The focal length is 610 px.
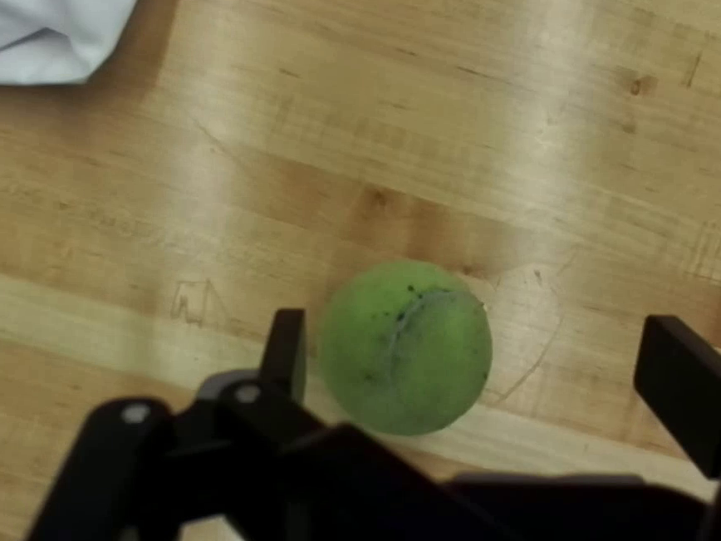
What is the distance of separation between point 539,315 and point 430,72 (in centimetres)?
11.6

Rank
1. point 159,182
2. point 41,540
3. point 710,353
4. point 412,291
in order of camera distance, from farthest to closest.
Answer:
1. point 159,182
2. point 412,291
3. point 710,353
4. point 41,540

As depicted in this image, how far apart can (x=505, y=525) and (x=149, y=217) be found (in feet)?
0.709

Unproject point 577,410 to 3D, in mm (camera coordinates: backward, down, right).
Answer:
(-271, 62, 97)

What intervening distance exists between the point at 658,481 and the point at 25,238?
0.295 metres

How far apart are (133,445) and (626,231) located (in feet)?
0.769

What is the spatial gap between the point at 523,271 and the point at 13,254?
8.51 inches

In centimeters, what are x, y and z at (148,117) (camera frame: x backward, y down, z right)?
(-25.5, -6.4, -8.9)

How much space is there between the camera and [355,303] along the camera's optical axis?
21.9 cm

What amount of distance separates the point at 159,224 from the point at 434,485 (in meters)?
0.203

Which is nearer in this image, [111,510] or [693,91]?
[111,510]

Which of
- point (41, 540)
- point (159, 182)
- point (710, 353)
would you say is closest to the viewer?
point (41, 540)

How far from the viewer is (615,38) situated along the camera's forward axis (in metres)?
0.264

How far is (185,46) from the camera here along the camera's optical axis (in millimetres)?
254

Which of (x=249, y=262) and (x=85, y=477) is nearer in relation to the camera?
(x=85, y=477)

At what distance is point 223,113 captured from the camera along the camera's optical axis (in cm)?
25.7

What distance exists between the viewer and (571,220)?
0.267 metres

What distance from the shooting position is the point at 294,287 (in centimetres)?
26.2

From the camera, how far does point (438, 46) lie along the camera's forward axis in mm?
260

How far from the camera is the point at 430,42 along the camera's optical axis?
260mm

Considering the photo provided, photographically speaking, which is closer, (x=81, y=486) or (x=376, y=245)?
(x=81, y=486)

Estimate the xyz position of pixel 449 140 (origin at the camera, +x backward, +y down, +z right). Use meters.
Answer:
(-0.262, -0.056, 0.039)

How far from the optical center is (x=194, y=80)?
25.5cm
